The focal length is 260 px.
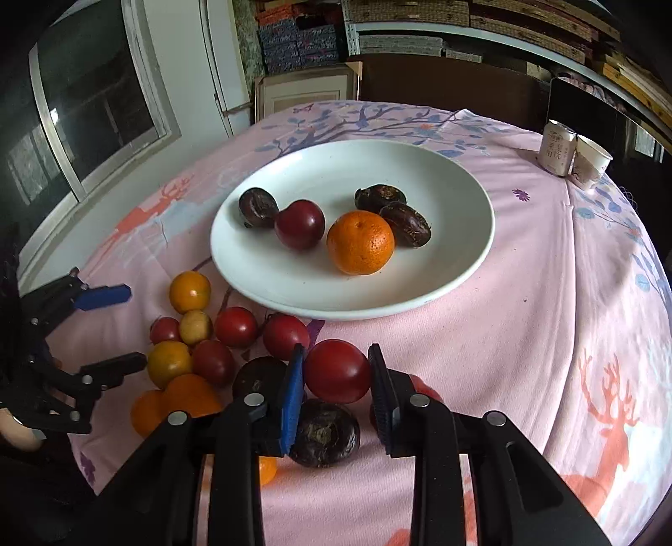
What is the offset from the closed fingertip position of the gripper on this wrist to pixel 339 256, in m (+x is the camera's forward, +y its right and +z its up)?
(0.045, 0.000, 0.057)

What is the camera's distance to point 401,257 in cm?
20.2

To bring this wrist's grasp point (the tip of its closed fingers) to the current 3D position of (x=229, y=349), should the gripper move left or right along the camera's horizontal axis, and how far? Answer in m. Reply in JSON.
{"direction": "left", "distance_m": 0.073}

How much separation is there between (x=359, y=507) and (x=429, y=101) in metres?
1.293

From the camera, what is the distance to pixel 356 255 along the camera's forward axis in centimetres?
16.9

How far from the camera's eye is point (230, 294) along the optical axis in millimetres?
208

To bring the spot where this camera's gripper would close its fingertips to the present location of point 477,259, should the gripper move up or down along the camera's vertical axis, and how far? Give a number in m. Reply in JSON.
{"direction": "up", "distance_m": 0.054}

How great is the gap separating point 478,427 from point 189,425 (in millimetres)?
93

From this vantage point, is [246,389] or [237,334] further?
[237,334]

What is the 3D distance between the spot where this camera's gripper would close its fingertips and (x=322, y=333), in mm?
48

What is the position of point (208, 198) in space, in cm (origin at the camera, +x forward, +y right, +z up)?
(31.7, -18.2, 12.5)

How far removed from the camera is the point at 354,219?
0.557 feet

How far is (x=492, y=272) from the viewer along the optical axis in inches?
7.44

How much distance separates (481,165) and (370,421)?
35.9cm

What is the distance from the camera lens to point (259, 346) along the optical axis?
174 mm

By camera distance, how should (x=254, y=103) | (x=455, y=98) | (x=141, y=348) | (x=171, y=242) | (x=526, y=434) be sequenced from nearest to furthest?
1. (x=526, y=434)
2. (x=141, y=348)
3. (x=171, y=242)
4. (x=455, y=98)
5. (x=254, y=103)

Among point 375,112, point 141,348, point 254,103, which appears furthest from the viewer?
point 254,103

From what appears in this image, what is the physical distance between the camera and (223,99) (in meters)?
1.065

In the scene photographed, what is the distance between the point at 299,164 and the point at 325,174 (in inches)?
1.40

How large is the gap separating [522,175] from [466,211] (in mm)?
203

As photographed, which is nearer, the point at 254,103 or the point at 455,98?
the point at 455,98

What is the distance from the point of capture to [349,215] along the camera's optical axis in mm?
173

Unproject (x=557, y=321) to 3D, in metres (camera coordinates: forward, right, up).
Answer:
(0.150, 0.175, -0.027)

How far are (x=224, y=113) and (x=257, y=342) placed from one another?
1516 mm

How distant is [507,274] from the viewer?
18.6 cm

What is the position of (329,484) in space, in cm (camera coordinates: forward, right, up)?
(11.2, -0.5, -10.9)

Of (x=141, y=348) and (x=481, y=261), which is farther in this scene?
(x=141, y=348)
